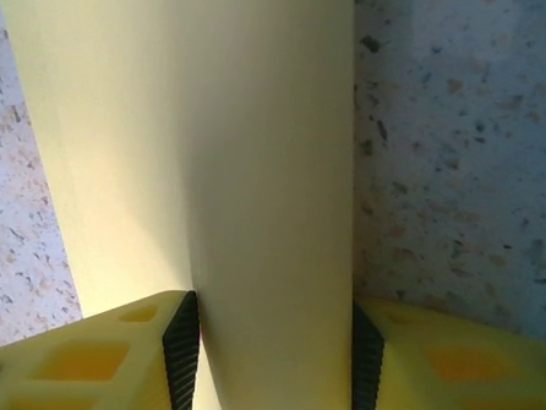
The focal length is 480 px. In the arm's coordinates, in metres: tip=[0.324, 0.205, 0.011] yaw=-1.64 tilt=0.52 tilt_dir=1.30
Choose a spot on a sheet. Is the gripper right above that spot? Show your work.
Sheet: pixel (178, 81)
Spot straight below the gripper: (272, 313)
Offset right in the image ≈ -0.017 m
Offset up in the image ≈ 0.045 m
Image right, in the arm's axes = (cos(yaw), sin(yaw)) = (cos(-1.64), sin(-1.64)) = (-0.069, -0.998)
Image up, in the arm's axes = (-sin(yaw), cos(yaw)) = (0.998, -0.069)
Move = offset right · image right + offset up · image up = -0.017 · (-0.069, -0.998) + 0.045 · (0.998, -0.069) = (0.046, 0.014) m
New position = tip + move = (0.324, 0.205) + (0.046, 0.014) = (0.370, 0.219) m
Distance to move = √(0.046² + 0.014²) = 0.048 m
Lined up (within 0.02 m)? 0.048 ≥ 0.02, so no
